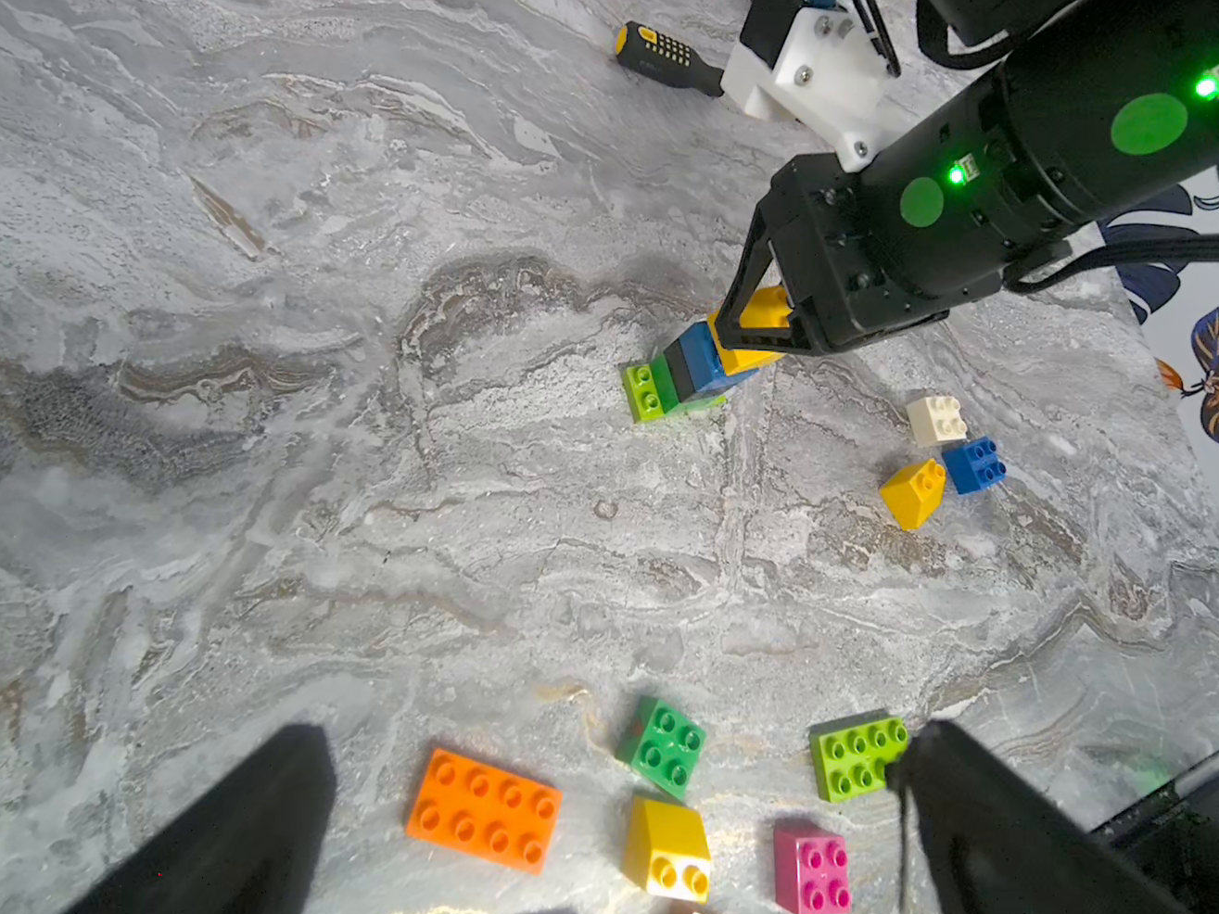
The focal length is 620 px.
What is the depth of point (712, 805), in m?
0.33
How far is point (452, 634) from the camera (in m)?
0.30
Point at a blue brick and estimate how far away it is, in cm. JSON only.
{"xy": [973, 469], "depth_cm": 44.8}
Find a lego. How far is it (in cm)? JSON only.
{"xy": [485, 813], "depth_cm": 27.5}
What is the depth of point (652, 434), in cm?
37.7
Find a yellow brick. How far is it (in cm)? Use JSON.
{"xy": [911, 492], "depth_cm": 41.9}
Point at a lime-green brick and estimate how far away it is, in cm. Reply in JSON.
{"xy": [856, 751], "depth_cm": 35.3}
